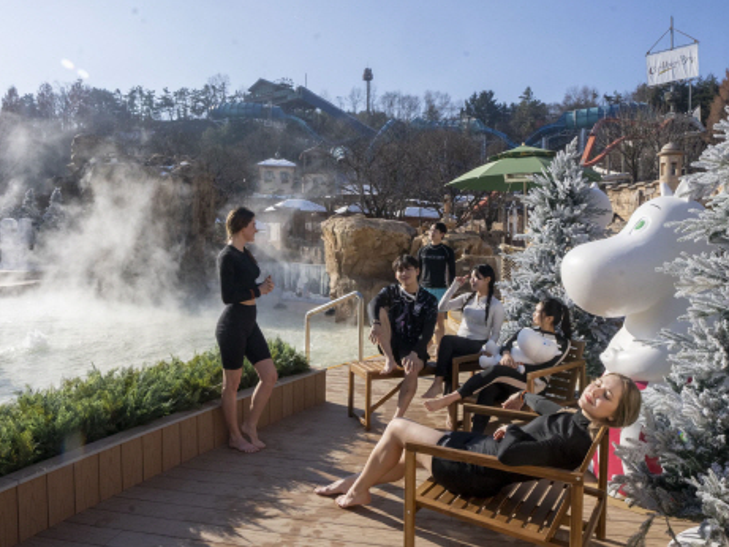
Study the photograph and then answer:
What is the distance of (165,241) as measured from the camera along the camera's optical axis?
680 inches

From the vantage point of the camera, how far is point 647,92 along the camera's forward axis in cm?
3775

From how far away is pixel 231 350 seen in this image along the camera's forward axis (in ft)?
12.6

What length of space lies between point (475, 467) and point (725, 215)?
55.1 inches

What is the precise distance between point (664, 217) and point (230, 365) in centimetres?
268

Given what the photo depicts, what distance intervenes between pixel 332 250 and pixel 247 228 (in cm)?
1048

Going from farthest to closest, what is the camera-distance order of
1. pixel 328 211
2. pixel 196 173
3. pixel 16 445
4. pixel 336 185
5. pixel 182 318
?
pixel 336 185 → pixel 328 211 → pixel 196 173 → pixel 182 318 → pixel 16 445

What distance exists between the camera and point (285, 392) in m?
4.80

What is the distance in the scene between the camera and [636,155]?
89.8ft

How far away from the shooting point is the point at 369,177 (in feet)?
86.9

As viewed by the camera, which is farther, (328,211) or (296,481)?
(328,211)

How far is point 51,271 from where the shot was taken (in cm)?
1706

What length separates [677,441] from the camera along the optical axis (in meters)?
2.39

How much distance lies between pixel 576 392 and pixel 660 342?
1944 mm

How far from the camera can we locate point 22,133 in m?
36.9

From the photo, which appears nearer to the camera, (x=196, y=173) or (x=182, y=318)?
(x=182, y=318)

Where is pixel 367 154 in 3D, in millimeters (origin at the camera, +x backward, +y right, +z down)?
(-31888, 151, -6194)

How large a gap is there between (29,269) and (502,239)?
1429 centimetres

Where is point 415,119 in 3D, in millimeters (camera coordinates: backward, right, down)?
(-47777, 3911, -11996)

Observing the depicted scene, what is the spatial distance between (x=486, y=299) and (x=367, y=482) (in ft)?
6.44

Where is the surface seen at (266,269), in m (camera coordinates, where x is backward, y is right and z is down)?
(-18.97, -3.01, -0.13)

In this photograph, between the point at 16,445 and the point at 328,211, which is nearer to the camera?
the point at 16,445

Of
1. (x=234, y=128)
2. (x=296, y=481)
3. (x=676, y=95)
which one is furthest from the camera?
(x=234, y=128)
